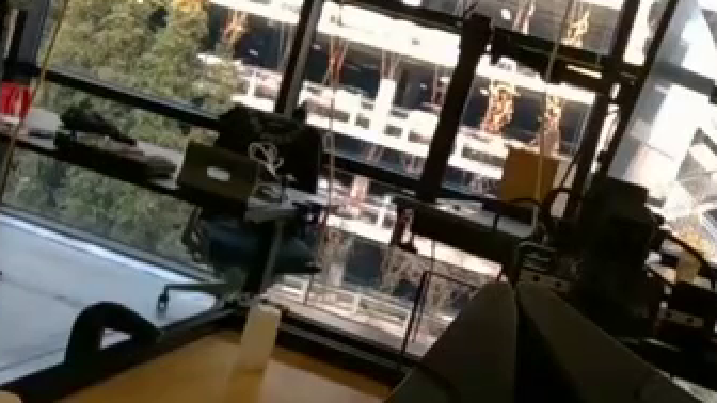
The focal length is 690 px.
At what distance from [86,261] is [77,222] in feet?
0.721

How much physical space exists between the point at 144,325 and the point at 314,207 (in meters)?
1.969

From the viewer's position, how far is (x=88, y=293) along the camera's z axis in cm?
326.6

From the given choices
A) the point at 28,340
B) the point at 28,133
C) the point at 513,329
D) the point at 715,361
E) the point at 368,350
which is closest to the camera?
the point at 513,329

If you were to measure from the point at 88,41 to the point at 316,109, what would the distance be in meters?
1.199

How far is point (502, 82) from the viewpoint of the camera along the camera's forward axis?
2.705 metres

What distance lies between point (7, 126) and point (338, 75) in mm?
1428

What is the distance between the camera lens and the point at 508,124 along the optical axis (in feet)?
8.906

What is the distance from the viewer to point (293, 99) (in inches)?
131.43

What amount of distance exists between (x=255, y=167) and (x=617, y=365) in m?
2.101

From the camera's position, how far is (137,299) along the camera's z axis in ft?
10.978

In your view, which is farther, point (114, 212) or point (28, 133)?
point (114, 212)

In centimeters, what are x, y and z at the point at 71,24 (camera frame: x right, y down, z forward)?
(-138.9, -87.0, 358.2)

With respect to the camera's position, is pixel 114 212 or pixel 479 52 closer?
pixel 479 52

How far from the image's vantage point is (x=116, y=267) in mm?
3683

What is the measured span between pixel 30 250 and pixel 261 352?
10.636ft

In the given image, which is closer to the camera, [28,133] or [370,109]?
[28,133]

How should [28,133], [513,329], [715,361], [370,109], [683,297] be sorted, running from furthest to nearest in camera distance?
[370,109] > [28,133] > [715,361] > [683,297] > [513,329]

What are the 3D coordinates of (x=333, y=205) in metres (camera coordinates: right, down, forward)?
(-0.105, 0.020, 3.330)

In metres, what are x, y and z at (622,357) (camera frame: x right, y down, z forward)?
(0.029, 0.017, 0.072)

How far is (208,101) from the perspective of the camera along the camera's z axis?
343.7 centimetres

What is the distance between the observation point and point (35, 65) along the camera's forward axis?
364.7 cm

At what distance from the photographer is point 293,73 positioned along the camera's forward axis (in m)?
3.328
